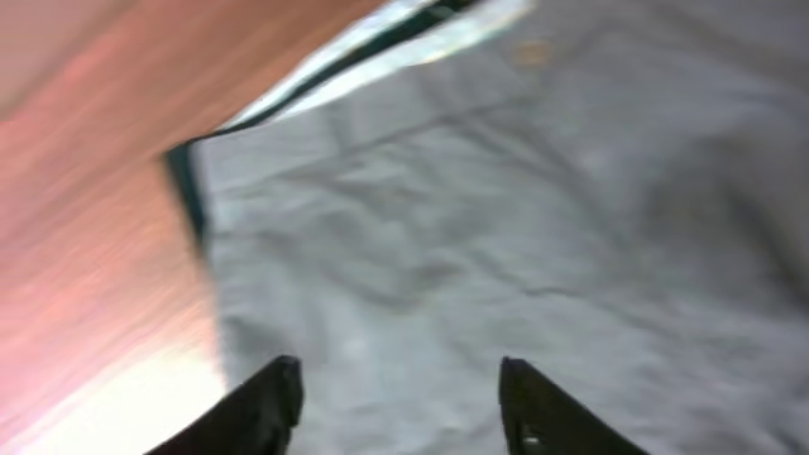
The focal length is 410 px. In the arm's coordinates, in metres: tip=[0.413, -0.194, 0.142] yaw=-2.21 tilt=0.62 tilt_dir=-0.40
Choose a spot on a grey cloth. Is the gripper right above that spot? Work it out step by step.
Grey cloth: pixel (521, 206)
Spot straight below the gripper: (441, 331)
Error right in the image ~ 0.045 m
Error up in the image ~ 0.067 m
Image right, in the arm's axes = (cos(yaw), sin(yaw)) = (cos(-2.21), sin(-2.21)) = (-0.597, -0.803)
Image up, in the arm's axes = (-sin(yaw), cos(yaw)) = (0.803, -0.597)
Move = error right * image right + error up * image up = 0.045 * (-0.597, -0.803) + 0.067 * (0.803, -0.597) = (0.027, -0.076) m
Target = tip + move = (0.413, -0.194) + (0.027, -0.076) = (0.440, -0.270) m
Distance to move = sqrt(0.027**2 + (-0.076)**2) = 0.081 m
Lined up (within 0.02 m)? 0.081 >= 0.02, so no
